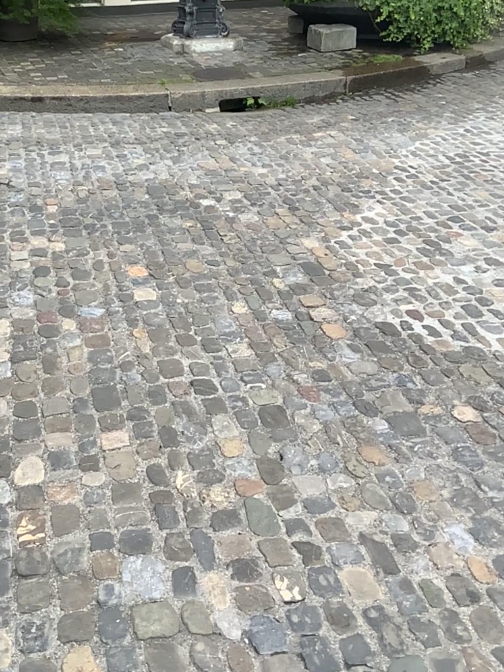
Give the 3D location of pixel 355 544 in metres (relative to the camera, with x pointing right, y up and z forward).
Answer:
(0.27, -0.54, 2.29)

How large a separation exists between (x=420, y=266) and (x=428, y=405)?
3.87 feet

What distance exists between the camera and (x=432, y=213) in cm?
456

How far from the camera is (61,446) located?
2.63m

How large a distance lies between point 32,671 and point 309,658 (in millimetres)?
603

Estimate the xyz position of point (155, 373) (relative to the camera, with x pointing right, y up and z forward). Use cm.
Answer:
(-34, -13, 305)

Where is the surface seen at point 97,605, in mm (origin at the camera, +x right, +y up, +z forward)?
(-363, -634, 2066)

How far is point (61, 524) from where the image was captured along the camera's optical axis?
7.60ft

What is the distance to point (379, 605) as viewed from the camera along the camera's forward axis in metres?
2.10

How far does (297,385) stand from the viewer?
9.83 feet

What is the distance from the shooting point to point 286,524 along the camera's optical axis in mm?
2352

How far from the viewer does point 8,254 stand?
3930 mm

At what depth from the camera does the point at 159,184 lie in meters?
4.91

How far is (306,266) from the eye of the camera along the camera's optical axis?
12.8 ft

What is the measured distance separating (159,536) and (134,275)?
1706mm
